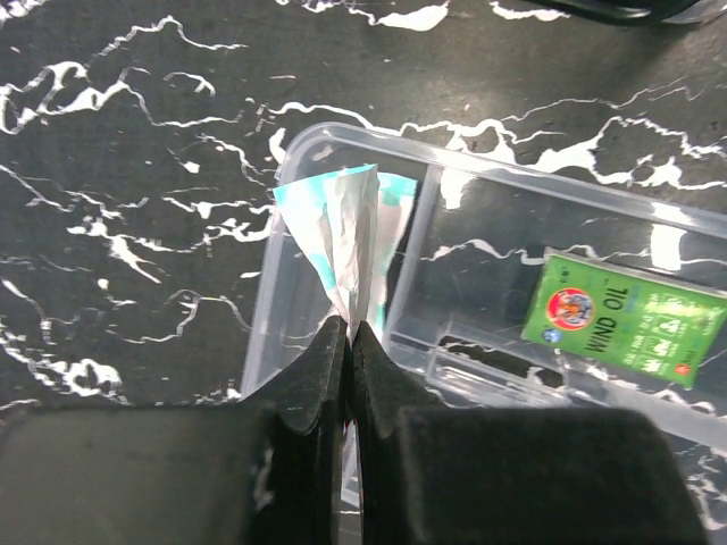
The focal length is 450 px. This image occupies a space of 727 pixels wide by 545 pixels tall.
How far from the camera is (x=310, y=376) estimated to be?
9.6 centimetres

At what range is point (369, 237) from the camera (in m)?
0.14

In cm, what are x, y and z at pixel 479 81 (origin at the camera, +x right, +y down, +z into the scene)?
(4.8, -7.5, 17.0)

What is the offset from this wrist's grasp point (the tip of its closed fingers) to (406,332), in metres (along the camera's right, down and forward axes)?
(0.024, 0.006, 0.050)

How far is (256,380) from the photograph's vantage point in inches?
9.03

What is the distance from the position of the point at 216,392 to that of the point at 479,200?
16.7 centimetres

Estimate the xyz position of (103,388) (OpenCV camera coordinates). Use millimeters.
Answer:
(-151, 68, 264)

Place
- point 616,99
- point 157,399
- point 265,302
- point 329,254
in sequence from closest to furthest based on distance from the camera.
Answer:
point 329,254 < point 616,99 < point 265,302 < point 157,399

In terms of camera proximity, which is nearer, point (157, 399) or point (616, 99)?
point (616, 99)

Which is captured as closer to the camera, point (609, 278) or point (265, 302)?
point (609, 278)

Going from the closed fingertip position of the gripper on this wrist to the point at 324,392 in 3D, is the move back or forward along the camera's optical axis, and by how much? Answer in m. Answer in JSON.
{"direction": "back", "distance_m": 0.062}

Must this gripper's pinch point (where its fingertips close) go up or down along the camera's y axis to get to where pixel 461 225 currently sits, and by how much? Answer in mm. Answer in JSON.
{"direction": "up", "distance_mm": 40}

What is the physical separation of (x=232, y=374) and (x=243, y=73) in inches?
5.79

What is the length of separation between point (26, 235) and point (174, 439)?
29.1 centimetres

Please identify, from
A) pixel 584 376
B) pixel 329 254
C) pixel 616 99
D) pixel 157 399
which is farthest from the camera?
pixel 157 399

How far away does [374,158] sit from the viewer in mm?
188

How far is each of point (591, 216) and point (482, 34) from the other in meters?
0.08

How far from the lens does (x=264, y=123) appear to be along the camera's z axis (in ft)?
0.66

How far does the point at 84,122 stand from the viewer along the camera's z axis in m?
0.23

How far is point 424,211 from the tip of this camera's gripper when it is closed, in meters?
0.07

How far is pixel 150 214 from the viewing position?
0.23 meters

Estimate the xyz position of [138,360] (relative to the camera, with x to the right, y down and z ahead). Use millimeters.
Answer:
(-123, 48, 251)

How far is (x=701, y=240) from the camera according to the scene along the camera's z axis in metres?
0.16

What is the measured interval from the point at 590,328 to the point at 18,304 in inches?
12.32

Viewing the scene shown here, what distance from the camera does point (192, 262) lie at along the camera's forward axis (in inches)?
8.92

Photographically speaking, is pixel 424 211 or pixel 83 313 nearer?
pixel 424 211
